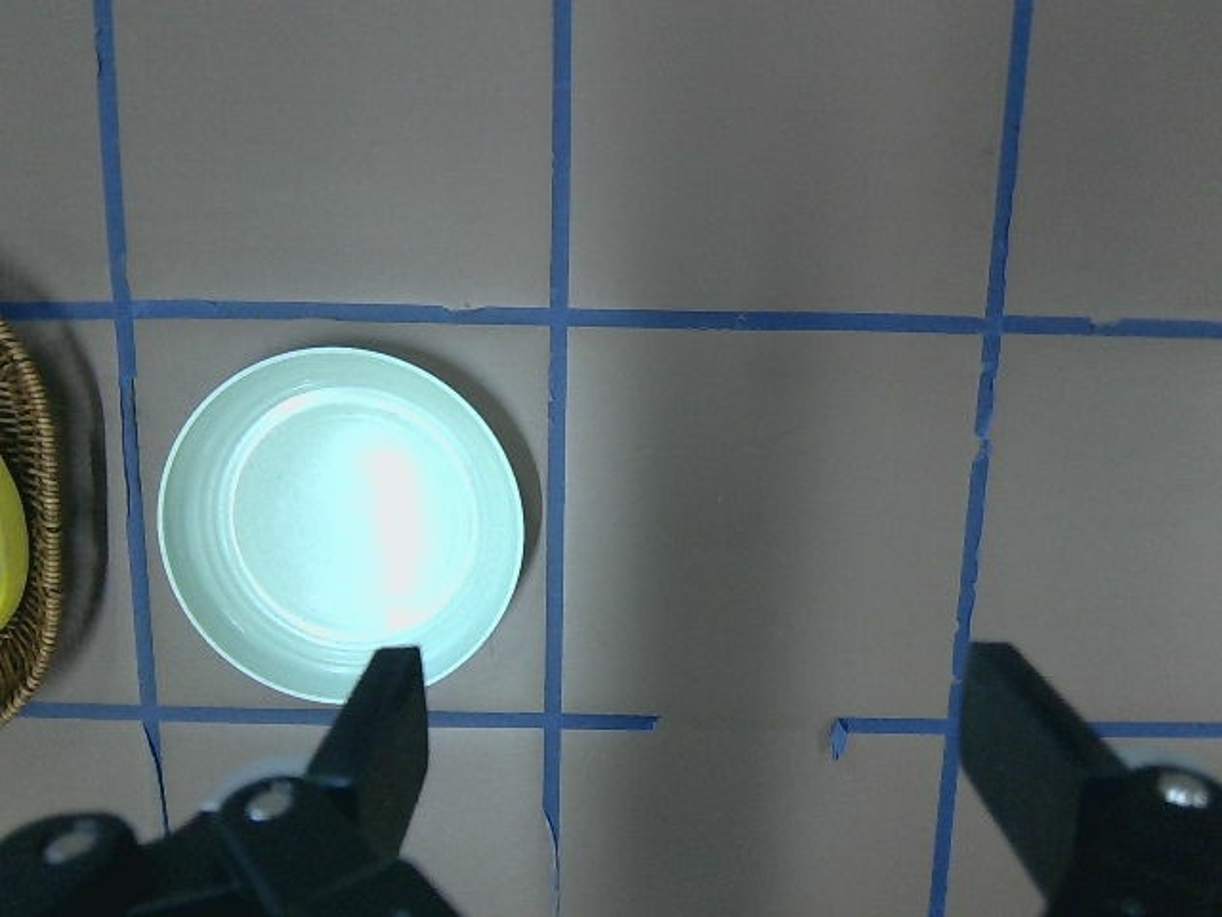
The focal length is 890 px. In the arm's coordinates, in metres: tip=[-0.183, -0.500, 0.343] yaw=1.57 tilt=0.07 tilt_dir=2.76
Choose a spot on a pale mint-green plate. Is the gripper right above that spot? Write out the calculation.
Pale mint-green plate: at (340, 505)
Spot straight below the gripper: (645, 436)
Error right in the picture ≈ -0.172 m
Error up in the picture ≈ -0.036 m
Picture right, in the arm's axes = (cos(yaw), sin(yaw)) = (cos(1.57), sin(1.57)) = (0.001, 1.000)
Picture up, in the arm's axes = (-sin(yaw), cos(yaw)) = (-1.000, 0.001)
Move = error right * picture right + error up * picture up = -0.172 * (0.001, 1.000) + (-0.036) * (-1.000, 0.001) = (0.036, -0.172) m
Target = tip + move = (-0.183, -0.500) + (0.036, -0.172) = (-0.147, -0.672) m
Length of the move = sqrt(0.036^2 + (-0.172)^2) = 0.176 m
Lined up (within 0.02 m)? 0.176 >= 0.02, so no
